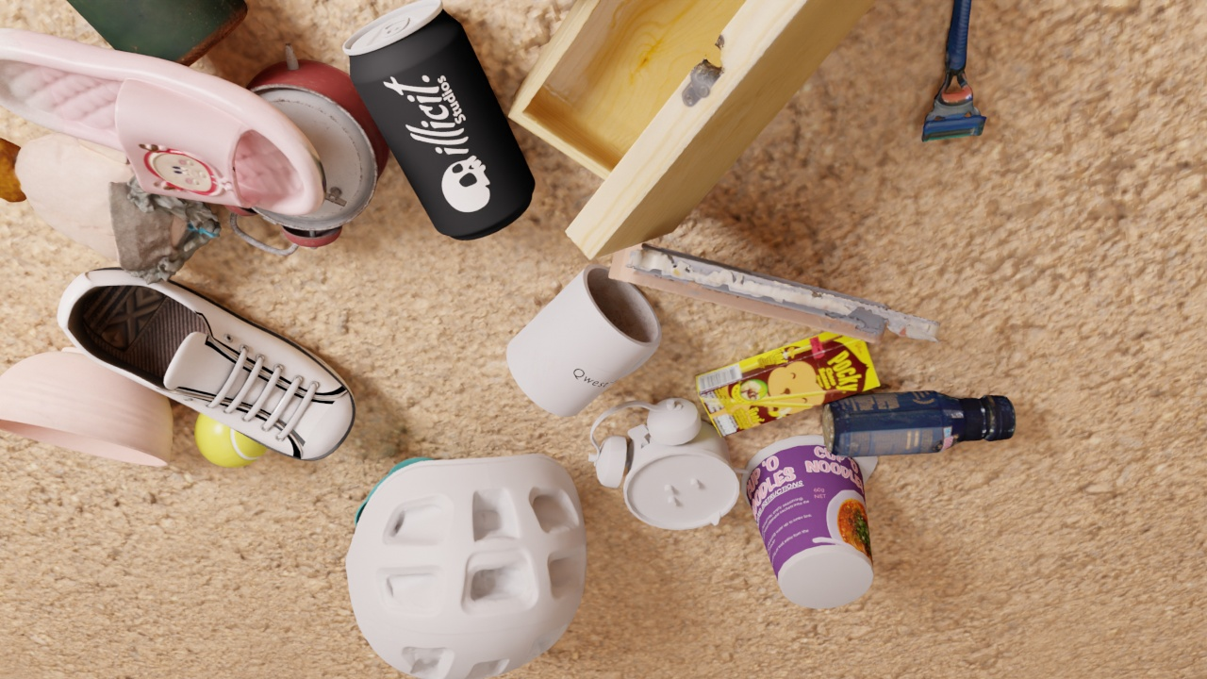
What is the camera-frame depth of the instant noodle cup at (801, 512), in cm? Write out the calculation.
Edges: (808, 435), (808, 608)
True span parallel to the image plane ≈ 16.0 cm
Span in the image = 608 - 435 = 173 px
Focal length ≈ 870 px
Depth = focal length * true span / span in the image = 870 * 16.0 / 173 = 80.5 cm
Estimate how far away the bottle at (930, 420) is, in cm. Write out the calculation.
Edges: (822, 427), (1015, 417)
True span parallel to the image plane ≈ 17.2 cm
Span in the image = sqrt((1015 - 822)^2 + (427 - 417)^2) = 193 px
Depth = focal length * true span / span in the image = 870 * 17.2 / 193 = 77.5 cm
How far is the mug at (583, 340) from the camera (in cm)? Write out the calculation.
Edges: (528, 398), (640, 291)
True span parallel to the image plane ≈ 12.7 cm
Span in the image = sqrt((640 - 528)^2 + (398 - 291)^2) = 155 px
Depth = focal length * true span / span in the image = 870 * 12.7 / 155 = 71.3 cm
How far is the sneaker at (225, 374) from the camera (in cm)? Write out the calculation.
Edges: (67, 288), (351, 429)
True span parallel to the image plane ≈ 25.3 cm
Span in the image = sqrt((351 - 67)^2 + (429 - 288)^2) = 317 px
Depth = focal length * true span / span in the image = 870 * 25.3 / 317 = 69.4 cm
